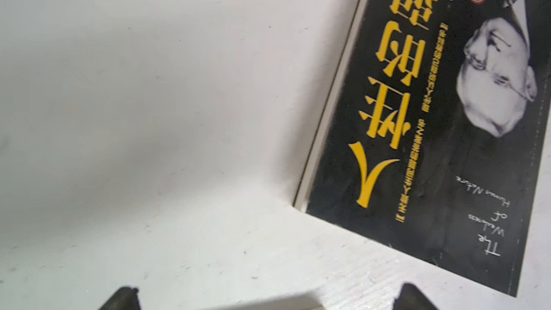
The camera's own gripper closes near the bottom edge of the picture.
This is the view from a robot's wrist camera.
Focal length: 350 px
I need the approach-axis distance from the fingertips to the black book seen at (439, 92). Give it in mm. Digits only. 133
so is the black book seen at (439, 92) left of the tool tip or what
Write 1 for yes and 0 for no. 0
